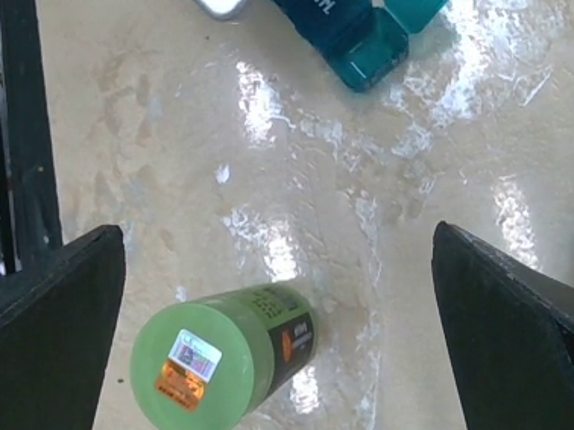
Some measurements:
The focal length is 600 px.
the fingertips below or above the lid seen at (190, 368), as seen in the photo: above
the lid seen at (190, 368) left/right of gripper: left
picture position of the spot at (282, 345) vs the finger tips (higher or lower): lower
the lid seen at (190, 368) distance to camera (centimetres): 21.6
